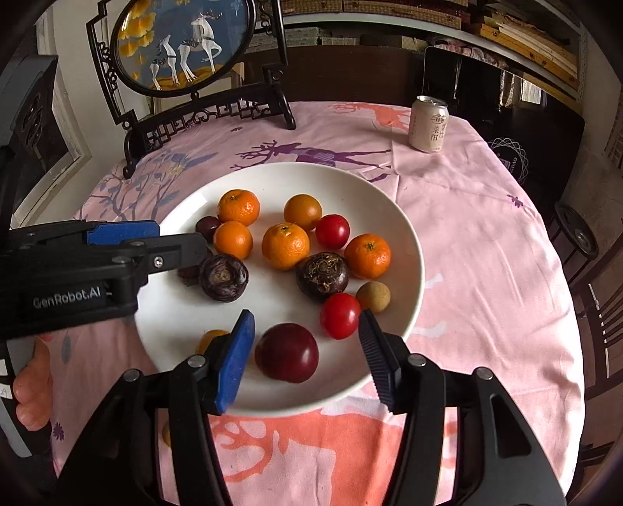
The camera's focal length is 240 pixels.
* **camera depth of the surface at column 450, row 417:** 12.2 centimeters
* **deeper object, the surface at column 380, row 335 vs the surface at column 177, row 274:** the surface at column 177, row 274
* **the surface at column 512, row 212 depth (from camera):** 23.2 centimeters
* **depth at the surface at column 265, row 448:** 12.5 centimeters
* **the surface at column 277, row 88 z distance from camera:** 39.7 centimeters
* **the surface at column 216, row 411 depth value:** 6.3 centimeters
